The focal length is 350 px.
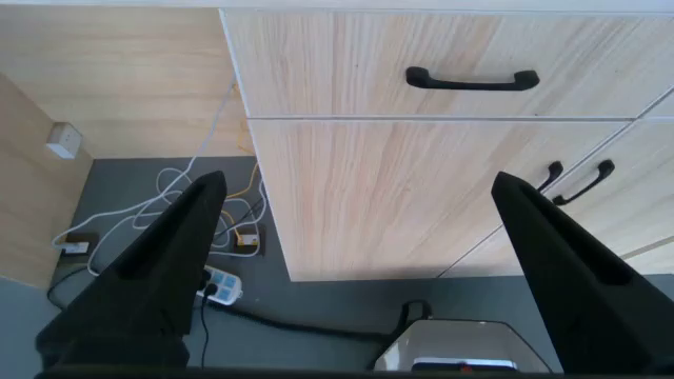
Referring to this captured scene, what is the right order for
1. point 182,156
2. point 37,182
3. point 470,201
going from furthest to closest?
point 182,156 > point 37,182 > point 470,201

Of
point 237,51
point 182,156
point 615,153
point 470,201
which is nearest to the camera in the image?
point 237,51

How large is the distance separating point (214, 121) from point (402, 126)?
0.782m

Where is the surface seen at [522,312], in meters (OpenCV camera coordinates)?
(0.550, 0.366, 1.061)

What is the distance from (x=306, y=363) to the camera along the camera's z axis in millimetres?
952

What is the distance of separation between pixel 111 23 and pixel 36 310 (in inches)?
30.89

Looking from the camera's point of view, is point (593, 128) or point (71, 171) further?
point (71, 171)

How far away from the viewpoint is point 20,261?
35.51 inches

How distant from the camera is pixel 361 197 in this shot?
0.547 metres

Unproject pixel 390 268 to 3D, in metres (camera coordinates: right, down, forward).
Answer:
(0.133, 0.206, 0.931)

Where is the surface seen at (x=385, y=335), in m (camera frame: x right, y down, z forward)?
(0.130, 0.411, 0.999)

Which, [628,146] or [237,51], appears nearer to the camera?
[237,51]

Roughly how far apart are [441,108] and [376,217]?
28.6 centimetres

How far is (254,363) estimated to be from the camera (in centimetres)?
94.9

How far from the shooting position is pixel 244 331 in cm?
97.1

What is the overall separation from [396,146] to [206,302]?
2.630ft

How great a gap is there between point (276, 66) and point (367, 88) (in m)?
0.088

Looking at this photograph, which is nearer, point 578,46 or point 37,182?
point 578,46

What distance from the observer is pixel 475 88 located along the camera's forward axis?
328mm

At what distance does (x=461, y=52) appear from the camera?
307 millimetres

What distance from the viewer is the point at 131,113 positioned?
992 mm

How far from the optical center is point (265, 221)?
110.2 cm

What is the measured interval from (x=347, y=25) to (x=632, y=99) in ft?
1.061
